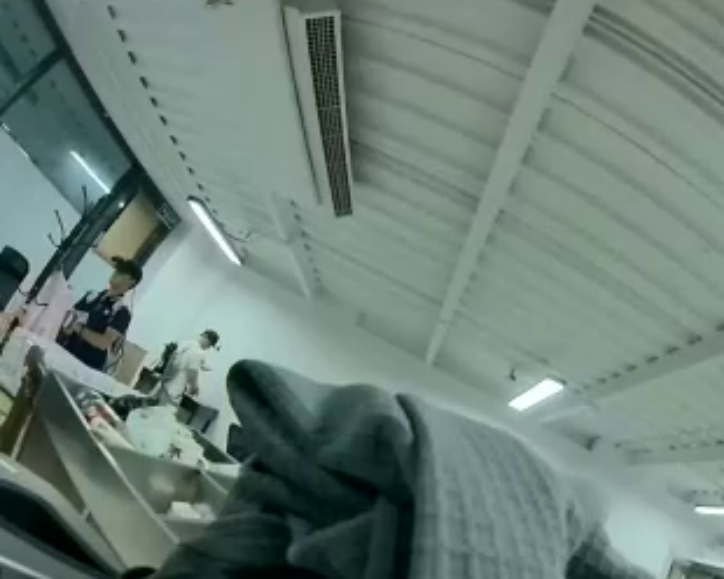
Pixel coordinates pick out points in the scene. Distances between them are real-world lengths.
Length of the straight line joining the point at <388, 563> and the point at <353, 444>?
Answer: 3.0 cm
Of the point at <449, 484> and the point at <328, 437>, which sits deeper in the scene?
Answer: the point at <328, 437>
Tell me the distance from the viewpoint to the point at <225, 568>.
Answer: 8.0 cm
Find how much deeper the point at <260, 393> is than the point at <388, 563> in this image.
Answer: 4.0 cm
